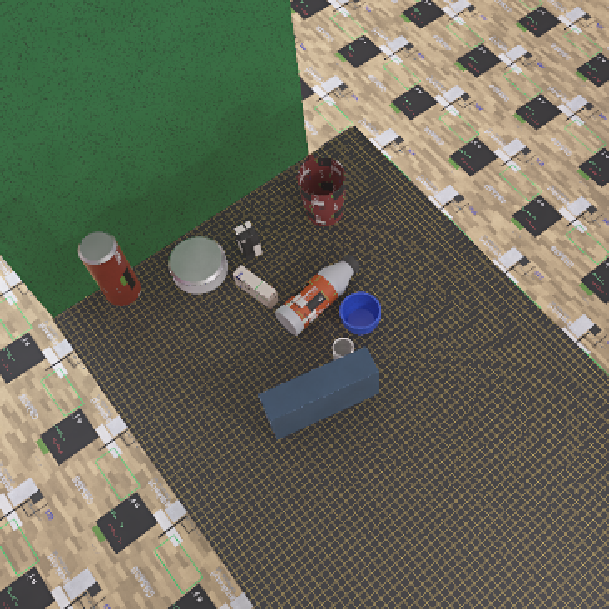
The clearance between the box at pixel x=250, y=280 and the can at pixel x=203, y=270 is 0.7 inches.
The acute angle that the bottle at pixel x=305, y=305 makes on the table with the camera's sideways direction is 45°.
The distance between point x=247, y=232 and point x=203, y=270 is 3.4 inches.
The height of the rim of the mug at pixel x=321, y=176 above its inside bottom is 3.5 inches.
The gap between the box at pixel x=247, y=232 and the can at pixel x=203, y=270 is 1.0 inches.
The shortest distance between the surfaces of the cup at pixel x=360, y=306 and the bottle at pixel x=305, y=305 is 0.7 inches.
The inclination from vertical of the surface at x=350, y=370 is 90°.
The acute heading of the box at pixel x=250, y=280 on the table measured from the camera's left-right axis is 40°.
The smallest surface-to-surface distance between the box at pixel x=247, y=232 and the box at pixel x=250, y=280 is 1.0 inches.
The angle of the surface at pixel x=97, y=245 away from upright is 90°.
